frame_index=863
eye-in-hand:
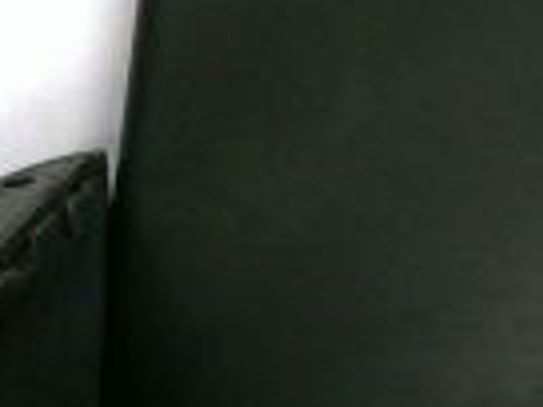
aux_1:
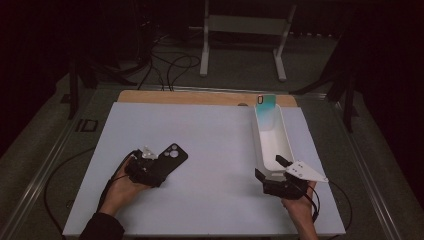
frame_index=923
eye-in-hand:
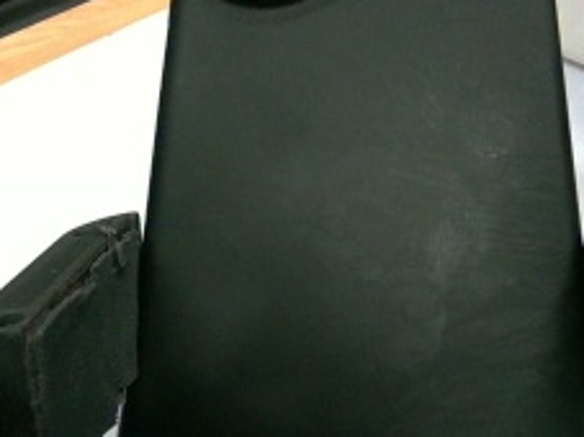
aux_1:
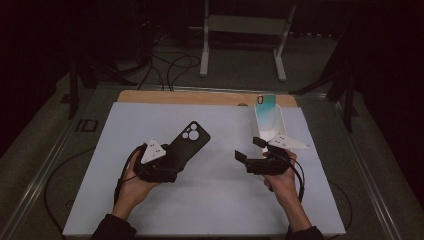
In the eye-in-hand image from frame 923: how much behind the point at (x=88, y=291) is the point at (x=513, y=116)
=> 22 millimetres
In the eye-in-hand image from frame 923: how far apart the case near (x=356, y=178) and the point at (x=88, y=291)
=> 48 millimetres
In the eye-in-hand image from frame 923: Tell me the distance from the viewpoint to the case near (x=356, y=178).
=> 99 millimetres
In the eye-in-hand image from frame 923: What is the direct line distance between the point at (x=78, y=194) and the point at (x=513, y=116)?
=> 238 millimetres
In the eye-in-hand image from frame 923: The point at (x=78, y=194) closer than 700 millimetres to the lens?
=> Yes
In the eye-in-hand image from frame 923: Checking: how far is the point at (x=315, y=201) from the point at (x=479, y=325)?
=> 34 millimetres
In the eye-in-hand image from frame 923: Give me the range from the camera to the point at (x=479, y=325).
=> 90 millimetres
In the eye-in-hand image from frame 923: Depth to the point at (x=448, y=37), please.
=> 106 millimetres
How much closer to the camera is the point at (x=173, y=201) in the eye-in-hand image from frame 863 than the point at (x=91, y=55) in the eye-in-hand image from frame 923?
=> 280 millimetres
